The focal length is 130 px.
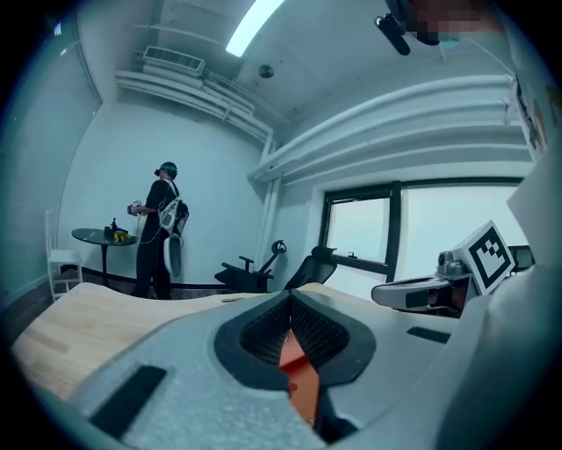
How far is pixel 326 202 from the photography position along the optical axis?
1764 millimetres

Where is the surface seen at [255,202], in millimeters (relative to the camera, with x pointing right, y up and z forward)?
(-514, 397, 2301)

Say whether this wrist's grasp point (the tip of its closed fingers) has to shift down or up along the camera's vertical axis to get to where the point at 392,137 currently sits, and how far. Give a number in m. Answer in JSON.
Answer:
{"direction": "up", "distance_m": 0.798}

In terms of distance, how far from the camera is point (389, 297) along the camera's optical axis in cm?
13.5

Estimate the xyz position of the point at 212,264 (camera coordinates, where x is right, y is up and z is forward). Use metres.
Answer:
(-1.094, -0.595, 1.830)

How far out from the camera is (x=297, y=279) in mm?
1323

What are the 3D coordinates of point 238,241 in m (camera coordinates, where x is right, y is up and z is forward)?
(-0.761, -0.266, 2.092)

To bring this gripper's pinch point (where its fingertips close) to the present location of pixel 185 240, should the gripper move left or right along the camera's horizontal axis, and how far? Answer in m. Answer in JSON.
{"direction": "left", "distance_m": 1.389}

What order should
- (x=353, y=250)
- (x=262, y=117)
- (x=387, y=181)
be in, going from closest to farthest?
(x=387, y=181) < (x=353, y=250) < (x=262, y=117)

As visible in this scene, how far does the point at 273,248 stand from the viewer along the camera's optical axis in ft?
4.955

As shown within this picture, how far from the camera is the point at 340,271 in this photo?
1.479m

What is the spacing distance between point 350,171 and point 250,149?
1.810 metres

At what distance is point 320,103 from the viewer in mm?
1586

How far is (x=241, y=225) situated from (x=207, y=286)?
1115mm

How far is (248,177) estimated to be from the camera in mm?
2178

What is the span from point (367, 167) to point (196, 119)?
2551mm

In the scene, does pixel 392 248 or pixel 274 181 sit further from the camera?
pixel 274 181

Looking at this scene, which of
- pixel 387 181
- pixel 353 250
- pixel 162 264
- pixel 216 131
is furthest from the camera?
pixel 216 131

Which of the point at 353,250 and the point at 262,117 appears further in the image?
the point at 262,117

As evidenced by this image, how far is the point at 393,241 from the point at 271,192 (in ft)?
5.609

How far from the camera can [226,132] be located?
190.9 centimetres

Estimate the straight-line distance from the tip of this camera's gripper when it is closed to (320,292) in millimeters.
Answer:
831

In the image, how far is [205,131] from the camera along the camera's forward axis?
1.684m

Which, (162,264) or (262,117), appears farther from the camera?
(262,117)

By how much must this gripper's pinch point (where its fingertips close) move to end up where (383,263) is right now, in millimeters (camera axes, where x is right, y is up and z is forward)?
(976, -330, 1019)

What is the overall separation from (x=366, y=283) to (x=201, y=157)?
2715mm

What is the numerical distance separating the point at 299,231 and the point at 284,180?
3.238 feet
